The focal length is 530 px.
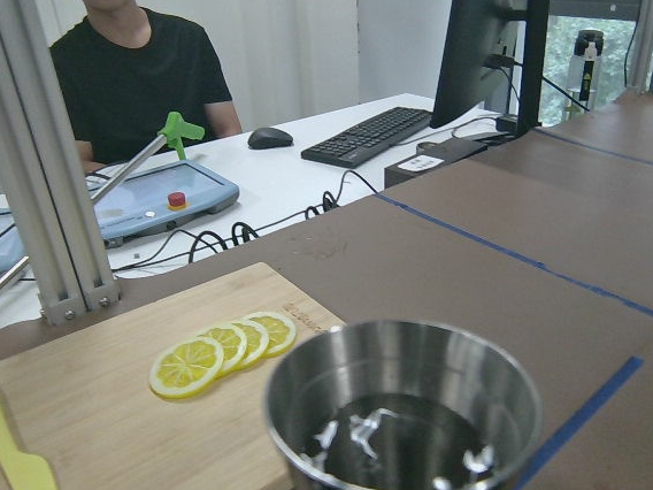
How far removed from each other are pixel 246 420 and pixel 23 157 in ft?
0.906

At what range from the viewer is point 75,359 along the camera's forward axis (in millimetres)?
439

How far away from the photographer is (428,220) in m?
0.678

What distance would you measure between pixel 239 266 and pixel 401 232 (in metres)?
0.199

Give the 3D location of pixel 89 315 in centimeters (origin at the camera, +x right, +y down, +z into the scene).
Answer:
(-22.2, 6.6, 50.7)

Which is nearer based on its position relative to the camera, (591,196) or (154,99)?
(591,196)

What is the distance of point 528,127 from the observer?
1064 mm

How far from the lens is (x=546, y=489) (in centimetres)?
33.4

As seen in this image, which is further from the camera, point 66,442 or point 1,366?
point 1,366

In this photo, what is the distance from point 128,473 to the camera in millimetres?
341

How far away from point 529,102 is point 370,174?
0.345 metres

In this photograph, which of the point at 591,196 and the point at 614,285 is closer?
the point at 614,285

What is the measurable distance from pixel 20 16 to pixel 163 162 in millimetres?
739

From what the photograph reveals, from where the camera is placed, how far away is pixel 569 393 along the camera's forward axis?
0.405 meters

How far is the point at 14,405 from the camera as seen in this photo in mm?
397

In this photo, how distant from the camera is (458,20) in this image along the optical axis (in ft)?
2.660

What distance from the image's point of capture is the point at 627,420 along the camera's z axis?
38.0cm

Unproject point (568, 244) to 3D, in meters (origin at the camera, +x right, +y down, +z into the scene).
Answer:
(0.279, -0.001, 0.608)

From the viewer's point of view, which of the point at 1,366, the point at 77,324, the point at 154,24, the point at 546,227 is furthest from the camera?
the point at 154,24

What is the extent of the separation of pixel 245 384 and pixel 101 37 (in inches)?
48.46

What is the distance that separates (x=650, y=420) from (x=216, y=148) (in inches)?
42.82

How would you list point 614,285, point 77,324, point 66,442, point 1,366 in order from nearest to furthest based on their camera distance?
point 66,442
point 1,366
point 77,324
point 614,285

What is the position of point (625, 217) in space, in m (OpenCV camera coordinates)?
(0.378, -0.034, 0.664)
